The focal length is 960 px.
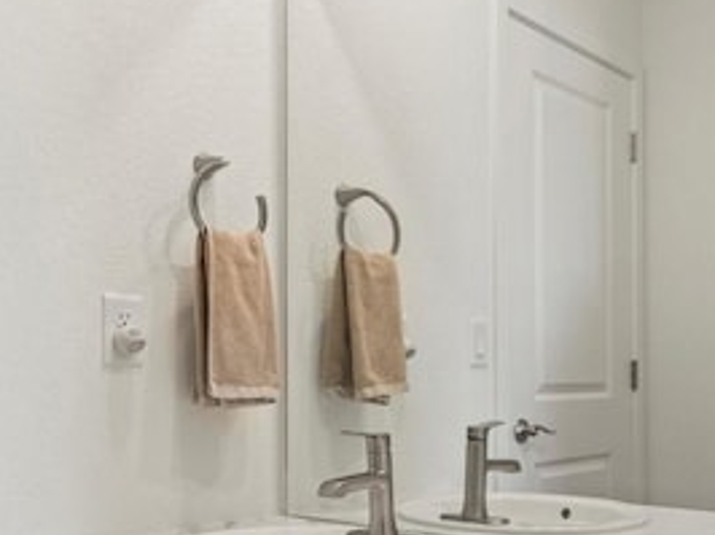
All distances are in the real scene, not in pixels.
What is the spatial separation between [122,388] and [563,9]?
3.11ft

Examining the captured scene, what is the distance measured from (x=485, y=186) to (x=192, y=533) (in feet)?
2.58

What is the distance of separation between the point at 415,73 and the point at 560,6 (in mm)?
342

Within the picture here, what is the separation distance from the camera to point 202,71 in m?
1.85

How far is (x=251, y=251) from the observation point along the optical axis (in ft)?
5.94

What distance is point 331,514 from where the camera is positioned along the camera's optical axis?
1817 millimetres

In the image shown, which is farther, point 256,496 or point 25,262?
point 256,496

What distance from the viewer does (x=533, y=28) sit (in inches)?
62.2

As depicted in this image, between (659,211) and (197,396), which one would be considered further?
(197,396)

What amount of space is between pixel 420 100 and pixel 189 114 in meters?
0.41

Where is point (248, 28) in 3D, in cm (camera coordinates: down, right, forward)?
(-45, -20, 195)

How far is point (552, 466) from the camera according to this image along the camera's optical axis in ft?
4.89

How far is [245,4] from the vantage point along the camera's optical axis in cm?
195

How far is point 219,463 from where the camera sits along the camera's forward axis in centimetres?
180

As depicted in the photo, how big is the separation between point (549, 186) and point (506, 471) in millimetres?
468

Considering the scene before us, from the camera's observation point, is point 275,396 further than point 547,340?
Yes

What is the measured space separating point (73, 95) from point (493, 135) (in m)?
0.68

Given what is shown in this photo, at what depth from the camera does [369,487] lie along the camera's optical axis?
1551 millimetres

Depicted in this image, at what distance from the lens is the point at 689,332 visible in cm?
133

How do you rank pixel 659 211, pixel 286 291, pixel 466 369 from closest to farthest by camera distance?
pixel 659 211, pixel 466 369, pixel 286 291

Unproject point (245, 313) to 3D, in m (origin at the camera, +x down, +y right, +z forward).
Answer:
(0.09, -0.19, 1.76)

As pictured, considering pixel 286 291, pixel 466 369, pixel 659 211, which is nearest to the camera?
pixel 659 211

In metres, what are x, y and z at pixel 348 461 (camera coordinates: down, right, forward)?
(0.37, -0.02, 1.82)
